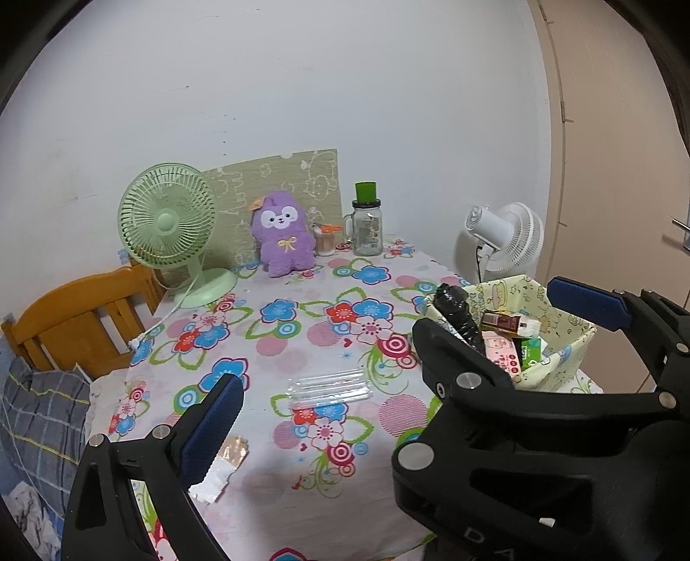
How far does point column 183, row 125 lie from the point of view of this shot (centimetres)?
46.7 cm, roughly.
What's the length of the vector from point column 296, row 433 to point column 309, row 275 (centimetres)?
Roughly 40.0 cm in a straight line.
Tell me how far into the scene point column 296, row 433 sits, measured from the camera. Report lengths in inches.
It's roughly 10.7 in from the lens.
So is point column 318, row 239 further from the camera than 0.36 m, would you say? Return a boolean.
True
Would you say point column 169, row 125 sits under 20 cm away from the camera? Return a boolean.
False
